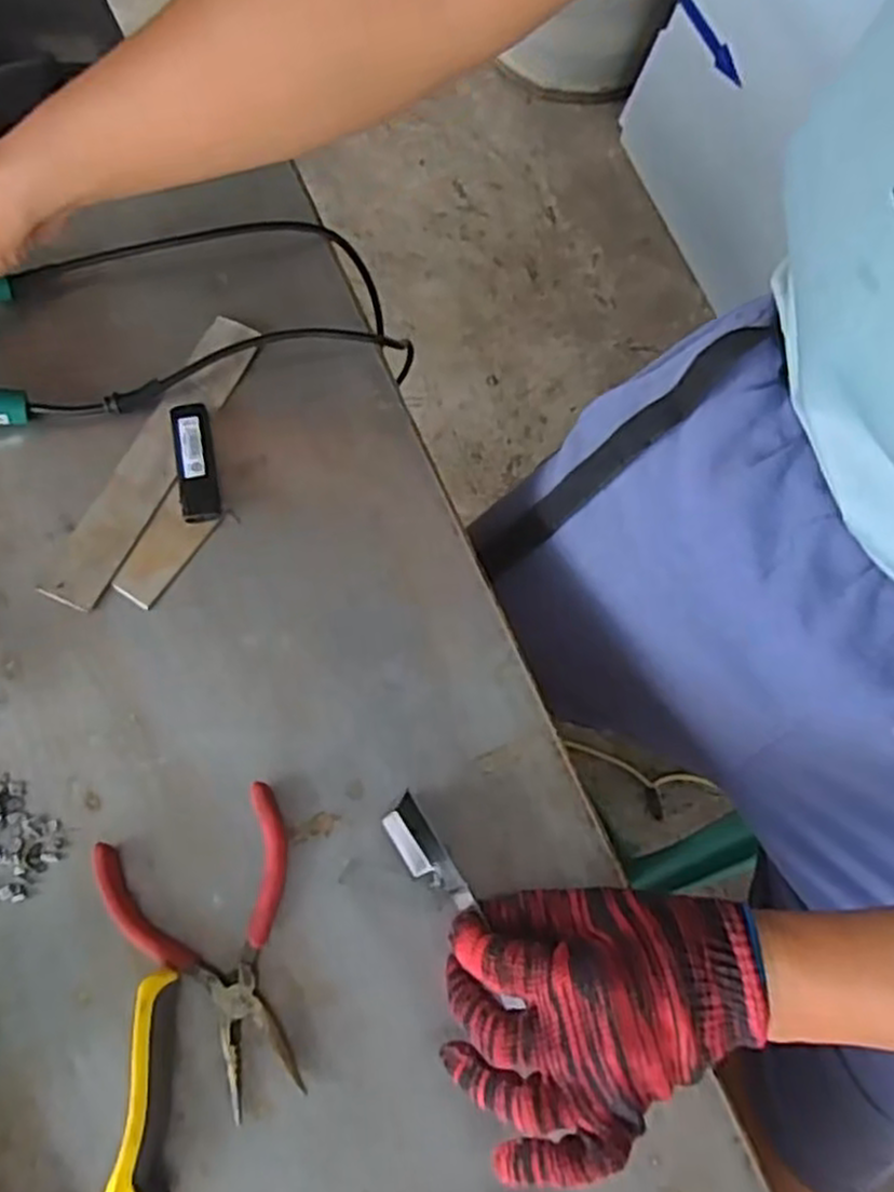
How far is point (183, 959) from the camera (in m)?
0.417
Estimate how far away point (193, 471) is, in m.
0.508
